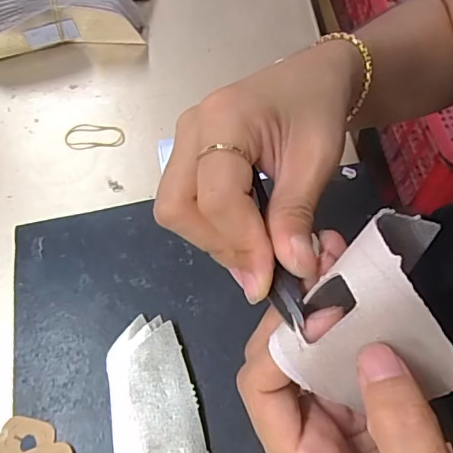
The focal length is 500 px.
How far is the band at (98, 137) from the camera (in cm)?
48.7
